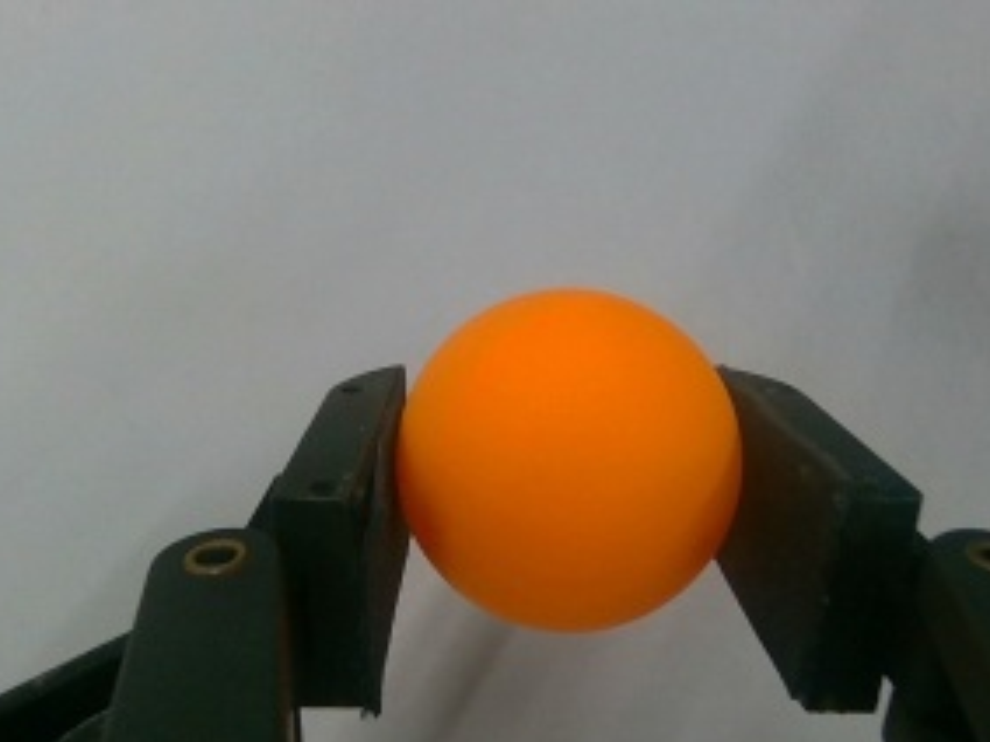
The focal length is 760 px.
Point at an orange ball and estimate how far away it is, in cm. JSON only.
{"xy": [568, 446], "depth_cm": 8.1}
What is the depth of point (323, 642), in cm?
7.8
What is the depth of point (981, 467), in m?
0.16
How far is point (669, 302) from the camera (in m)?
0.18
